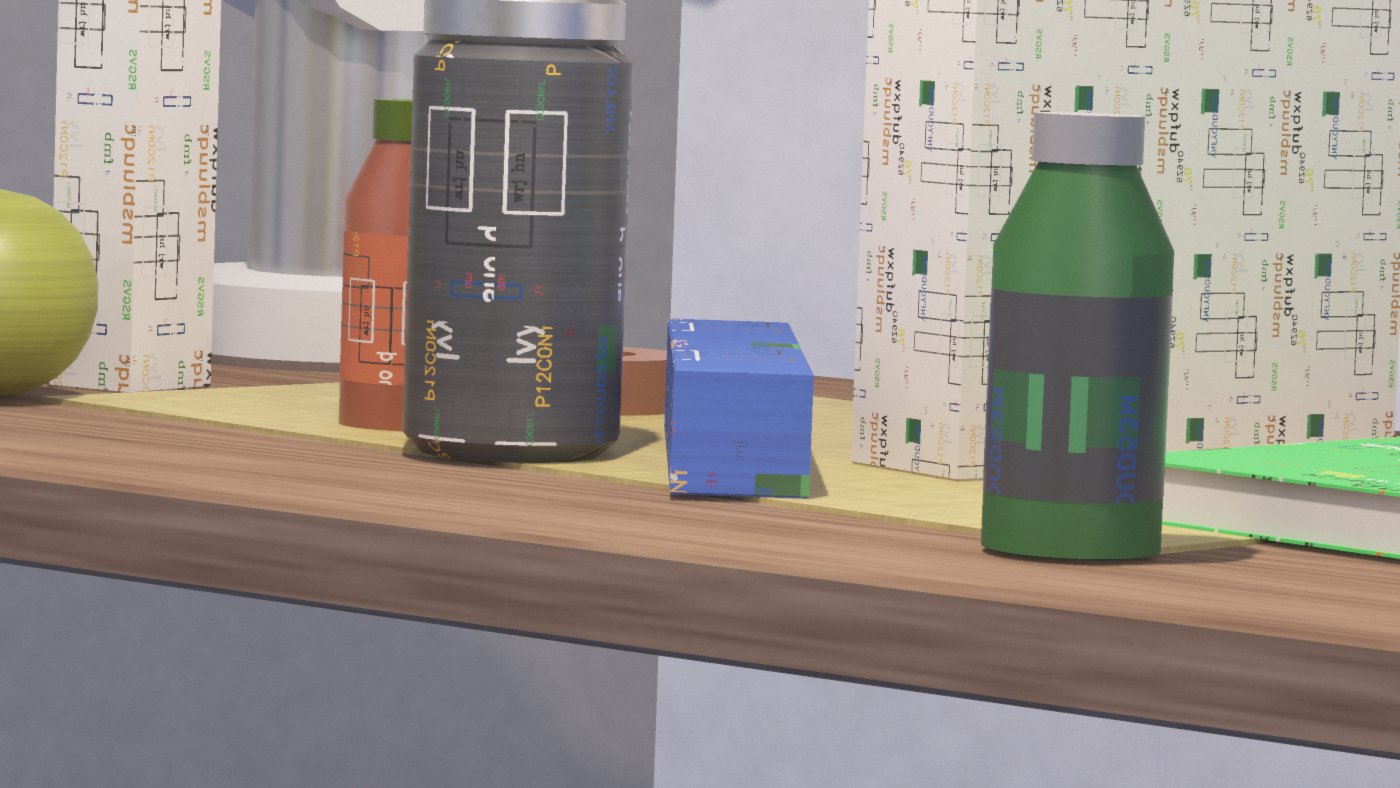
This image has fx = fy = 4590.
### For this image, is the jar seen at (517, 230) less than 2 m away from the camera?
yes

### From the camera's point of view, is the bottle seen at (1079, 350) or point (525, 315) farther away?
point (525, 315)

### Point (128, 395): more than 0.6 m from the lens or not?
yes

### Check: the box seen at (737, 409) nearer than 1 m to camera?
no

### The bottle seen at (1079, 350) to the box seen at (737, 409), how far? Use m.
0.15 m

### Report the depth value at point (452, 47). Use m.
1.41 m

